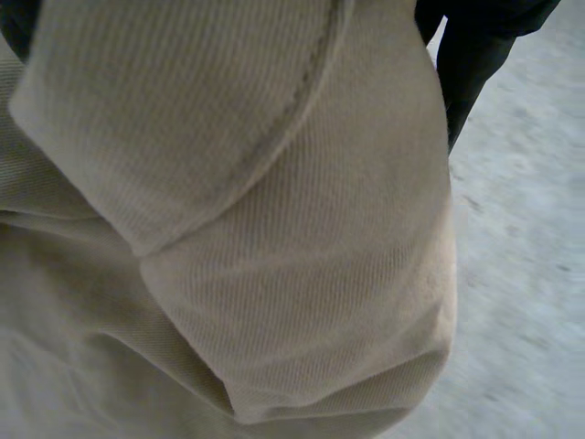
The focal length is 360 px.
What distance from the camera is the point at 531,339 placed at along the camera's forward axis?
0.534 metres

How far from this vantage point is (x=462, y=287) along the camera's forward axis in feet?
1.810

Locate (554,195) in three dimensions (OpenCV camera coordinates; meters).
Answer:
(0.479, -0.038, 0.645)

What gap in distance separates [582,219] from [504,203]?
15.0cm

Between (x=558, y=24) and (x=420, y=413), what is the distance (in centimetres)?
92.8

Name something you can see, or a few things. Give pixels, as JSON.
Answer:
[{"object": "beige cloth", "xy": [228, 229]}]

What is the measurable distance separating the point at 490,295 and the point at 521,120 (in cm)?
37.8

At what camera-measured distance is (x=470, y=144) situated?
0.660 m

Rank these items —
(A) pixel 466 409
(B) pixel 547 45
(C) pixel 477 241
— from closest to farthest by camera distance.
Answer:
(A) pixel 466 409, (C) pixel 477 241, (B) pixel 547 45

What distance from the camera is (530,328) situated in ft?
1.773

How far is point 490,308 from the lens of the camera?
543 millimetres

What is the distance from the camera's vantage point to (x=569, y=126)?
0.717 m

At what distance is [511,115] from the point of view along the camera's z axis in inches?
27.75

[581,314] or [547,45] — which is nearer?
[581,314]

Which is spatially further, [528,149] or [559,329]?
[528,149]

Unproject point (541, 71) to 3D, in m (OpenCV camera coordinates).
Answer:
(0.544, -0.312, 0.770)

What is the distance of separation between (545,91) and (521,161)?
0.210 meters

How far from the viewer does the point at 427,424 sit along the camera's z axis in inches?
18.47
